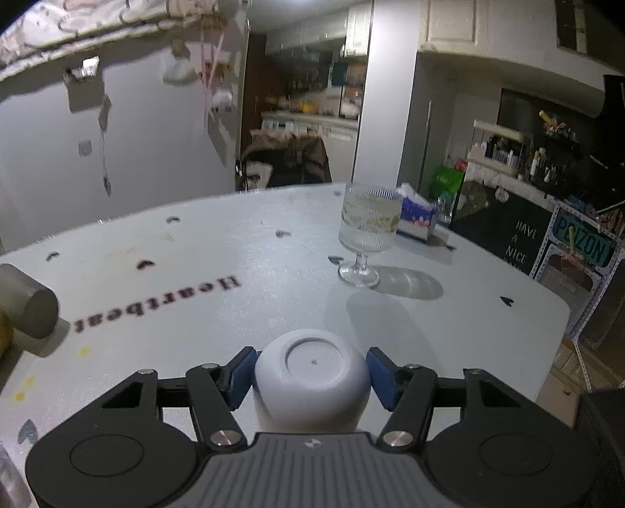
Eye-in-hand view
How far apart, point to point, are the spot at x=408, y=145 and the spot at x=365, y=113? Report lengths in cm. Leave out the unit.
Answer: 42.5
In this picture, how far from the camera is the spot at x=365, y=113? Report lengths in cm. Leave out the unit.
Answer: 176.9
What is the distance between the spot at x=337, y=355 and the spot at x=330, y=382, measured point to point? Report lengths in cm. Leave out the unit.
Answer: 1.3
